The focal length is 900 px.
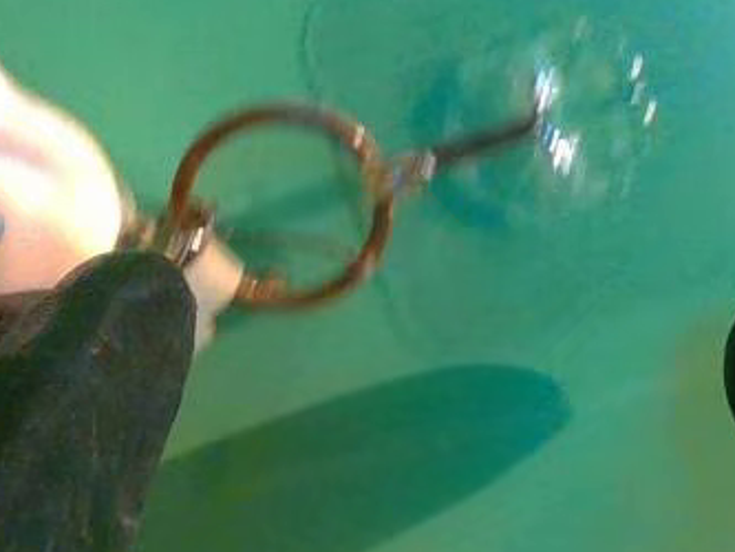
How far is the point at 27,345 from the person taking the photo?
2.96 inches

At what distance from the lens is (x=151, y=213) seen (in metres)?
0.140

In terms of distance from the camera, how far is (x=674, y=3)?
0.407ft

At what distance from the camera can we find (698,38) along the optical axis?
12.4 cm

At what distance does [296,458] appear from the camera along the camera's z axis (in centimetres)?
13.5

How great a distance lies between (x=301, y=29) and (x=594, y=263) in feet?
0.188

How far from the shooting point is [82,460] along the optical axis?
72 mm

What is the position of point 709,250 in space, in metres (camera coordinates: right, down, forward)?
(0.049, -0.004, 0.126)

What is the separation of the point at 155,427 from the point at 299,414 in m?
0.045

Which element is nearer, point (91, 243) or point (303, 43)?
point (91, 243)

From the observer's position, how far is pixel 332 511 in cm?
13.4

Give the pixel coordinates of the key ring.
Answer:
(277, 202)

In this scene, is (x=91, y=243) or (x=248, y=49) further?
(x=248, y=49)

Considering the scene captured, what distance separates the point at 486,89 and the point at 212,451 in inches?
2.70

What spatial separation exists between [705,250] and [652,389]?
0.021 meters

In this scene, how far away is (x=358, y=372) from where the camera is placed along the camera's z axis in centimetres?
13.4

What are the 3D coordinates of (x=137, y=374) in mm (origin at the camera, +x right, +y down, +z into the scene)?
(-22, 9, 85)
